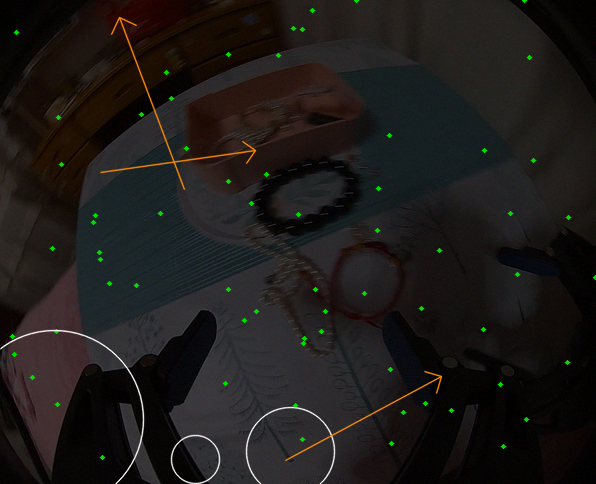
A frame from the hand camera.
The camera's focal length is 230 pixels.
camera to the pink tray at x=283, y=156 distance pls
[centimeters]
20.3 cm
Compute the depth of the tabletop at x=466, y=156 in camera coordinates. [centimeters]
20.4 cm
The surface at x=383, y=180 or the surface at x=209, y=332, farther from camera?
the surface at x=383, y=180
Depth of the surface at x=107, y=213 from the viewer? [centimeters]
24.9 cm
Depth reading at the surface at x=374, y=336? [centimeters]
16.9 cm
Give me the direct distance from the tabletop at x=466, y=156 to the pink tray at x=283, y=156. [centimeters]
21.9 cm
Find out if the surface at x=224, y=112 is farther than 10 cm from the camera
yes
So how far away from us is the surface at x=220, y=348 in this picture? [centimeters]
18.1 cm
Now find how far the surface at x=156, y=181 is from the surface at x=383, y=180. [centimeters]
27.0 cm
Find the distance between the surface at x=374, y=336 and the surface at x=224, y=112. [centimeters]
30.7 cm
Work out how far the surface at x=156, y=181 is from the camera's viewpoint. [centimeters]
24.7 cm
